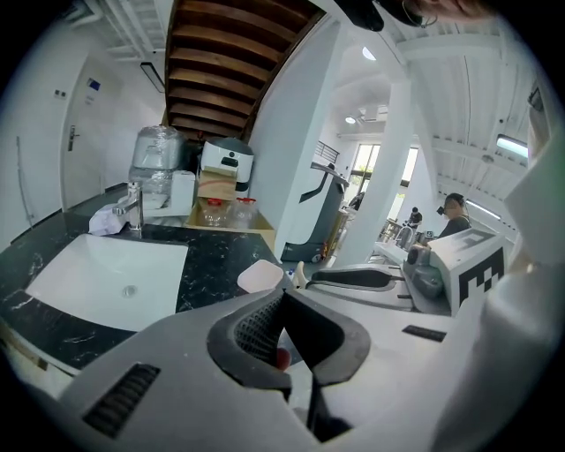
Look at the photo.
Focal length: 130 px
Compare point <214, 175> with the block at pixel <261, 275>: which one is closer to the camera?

The block at pixel <261, 275>, by the look of it.

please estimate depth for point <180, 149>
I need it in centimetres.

Roughly 112.3cm.

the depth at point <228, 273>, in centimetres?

Point <228, 273> sits about 34.0cm away.

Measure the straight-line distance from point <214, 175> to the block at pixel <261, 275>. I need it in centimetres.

103.2cm or so.

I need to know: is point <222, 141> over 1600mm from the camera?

no

